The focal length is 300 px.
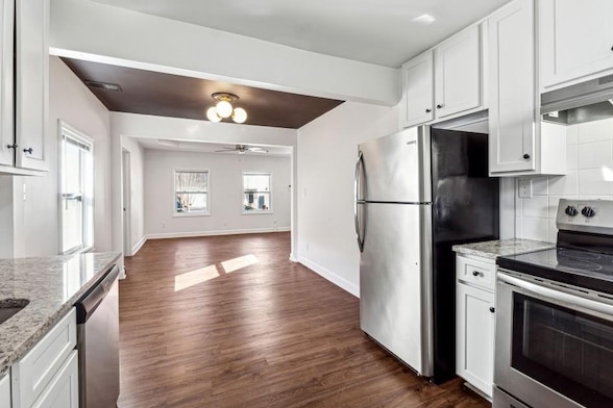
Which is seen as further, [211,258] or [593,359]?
[211,258]

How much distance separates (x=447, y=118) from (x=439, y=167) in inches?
24.0

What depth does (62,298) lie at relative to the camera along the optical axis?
115 centimetres

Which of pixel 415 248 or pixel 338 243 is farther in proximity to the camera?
pixel 338 243

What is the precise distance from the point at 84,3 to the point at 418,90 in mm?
2537

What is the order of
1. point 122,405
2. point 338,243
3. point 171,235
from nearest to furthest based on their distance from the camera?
point 122,405, point 338,243, point 171,235

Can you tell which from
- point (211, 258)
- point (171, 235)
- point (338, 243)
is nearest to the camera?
point (338, 243)

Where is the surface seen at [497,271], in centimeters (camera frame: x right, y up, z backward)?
(107, -38, -165)

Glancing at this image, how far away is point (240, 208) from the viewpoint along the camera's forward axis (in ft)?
30.1

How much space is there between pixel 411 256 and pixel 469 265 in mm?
365

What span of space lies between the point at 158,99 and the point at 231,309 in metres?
2.81

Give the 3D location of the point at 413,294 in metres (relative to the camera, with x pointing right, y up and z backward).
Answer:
(0.75, -0.63, -2.08)

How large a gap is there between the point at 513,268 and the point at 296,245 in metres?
4.34

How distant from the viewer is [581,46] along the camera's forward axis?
5.08 ft

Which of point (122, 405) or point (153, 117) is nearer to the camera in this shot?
point (122, 405)

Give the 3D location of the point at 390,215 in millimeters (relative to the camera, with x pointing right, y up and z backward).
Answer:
(639, -91, -2250)

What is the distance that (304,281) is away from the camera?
4.38m

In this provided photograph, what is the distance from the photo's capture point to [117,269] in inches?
70.1

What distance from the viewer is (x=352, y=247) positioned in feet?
12.5

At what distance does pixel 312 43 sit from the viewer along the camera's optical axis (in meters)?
2.43

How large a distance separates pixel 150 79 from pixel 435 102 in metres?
2.89

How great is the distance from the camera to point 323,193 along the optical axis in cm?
458

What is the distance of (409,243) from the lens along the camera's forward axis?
209 centimetres
